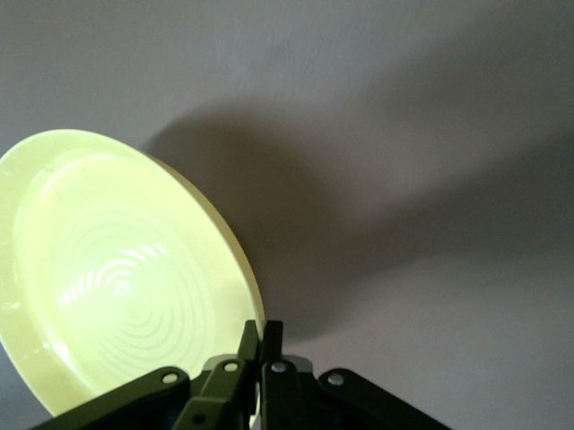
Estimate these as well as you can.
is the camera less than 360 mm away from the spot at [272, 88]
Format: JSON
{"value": true}
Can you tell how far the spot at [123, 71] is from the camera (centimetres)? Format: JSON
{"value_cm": 23.4}
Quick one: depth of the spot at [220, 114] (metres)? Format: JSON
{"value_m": 0.226}
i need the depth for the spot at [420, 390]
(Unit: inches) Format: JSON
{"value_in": 10.4}
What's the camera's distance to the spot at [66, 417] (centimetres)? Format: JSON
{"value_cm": 9.4}
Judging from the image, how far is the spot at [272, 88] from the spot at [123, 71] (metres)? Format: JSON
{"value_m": 0.107}
